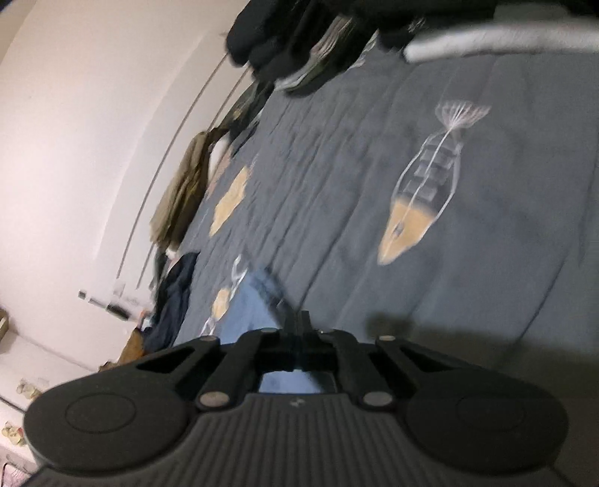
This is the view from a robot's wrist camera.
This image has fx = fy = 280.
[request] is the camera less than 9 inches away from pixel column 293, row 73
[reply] Nope.
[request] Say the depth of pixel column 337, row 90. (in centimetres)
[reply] 37.4 centimetres.
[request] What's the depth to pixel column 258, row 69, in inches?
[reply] 23.2 inches.
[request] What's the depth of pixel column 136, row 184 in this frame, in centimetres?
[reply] 145.5 centimetres.
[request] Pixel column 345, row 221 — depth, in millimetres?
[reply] 247 millimetres.
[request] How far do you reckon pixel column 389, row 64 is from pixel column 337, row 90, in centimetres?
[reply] 11.4 centimetres.
